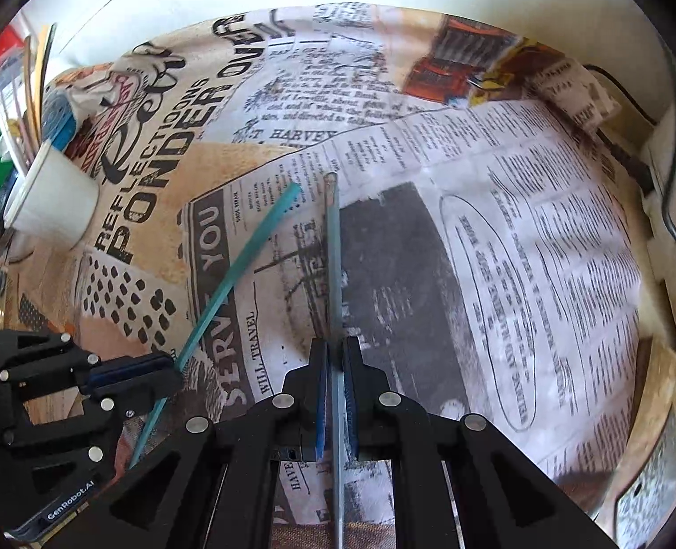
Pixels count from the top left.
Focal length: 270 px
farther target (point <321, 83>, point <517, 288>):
point <321, 83>
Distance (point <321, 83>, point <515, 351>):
232 millimeters
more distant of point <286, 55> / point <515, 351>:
point <286, 55>
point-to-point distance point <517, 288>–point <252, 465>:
139 millimeters
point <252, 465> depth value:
51 millimeters
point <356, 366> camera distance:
96 millimeters
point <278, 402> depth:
76 millimeters
